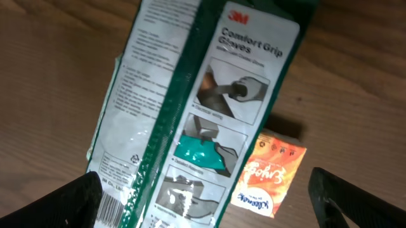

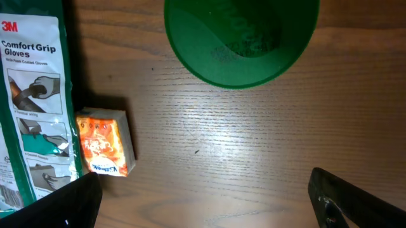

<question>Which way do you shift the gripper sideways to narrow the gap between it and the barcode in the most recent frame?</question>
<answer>left</answer>
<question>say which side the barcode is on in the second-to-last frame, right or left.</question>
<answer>left</answer>
